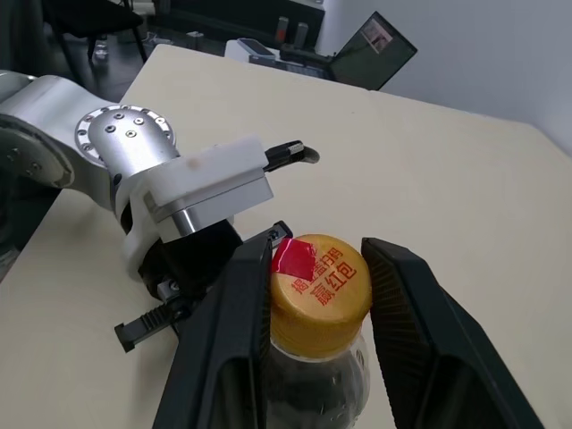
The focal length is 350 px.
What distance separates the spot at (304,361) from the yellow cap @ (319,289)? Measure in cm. That's roughly 2.1 cm.
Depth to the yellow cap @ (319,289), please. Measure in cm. About 8.3 cm from the camera.
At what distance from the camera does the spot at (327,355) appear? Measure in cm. The camera is 8.6 cm from the spot at (327,355).
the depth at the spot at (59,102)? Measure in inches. That's 8.4 in.
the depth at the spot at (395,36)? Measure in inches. Its depth is about 33.5 in.
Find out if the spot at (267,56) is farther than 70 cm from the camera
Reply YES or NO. YES
